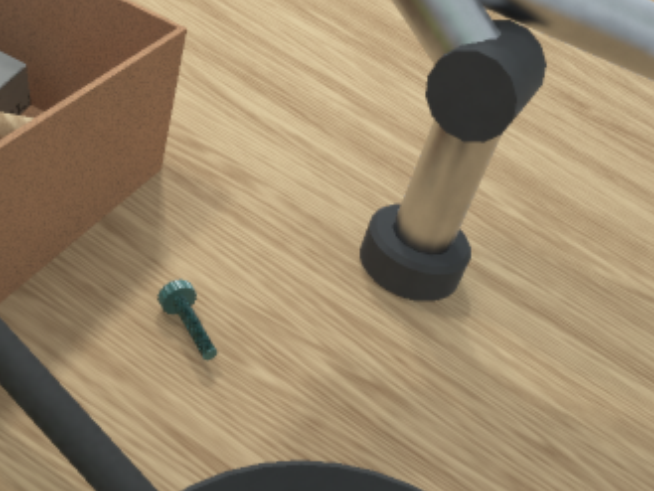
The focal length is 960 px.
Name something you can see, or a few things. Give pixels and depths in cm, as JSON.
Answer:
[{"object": "bolt", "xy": [183, 307], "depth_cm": 61.9}]

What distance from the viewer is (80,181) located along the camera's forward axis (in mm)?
632

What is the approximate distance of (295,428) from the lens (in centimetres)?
58.6

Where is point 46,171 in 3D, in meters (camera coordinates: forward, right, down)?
(0.585, -0.163, -0.042)

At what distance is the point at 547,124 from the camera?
98.4 centimetres

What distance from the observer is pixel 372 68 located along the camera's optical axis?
0.97 m

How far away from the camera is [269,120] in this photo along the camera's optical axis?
84.6 cm

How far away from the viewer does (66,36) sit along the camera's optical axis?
0.72 m

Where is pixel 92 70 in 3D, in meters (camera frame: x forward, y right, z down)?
(0.725, -0.169, -0.126)

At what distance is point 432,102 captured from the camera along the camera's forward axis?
2.049 ft

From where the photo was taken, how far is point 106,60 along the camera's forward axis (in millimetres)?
715
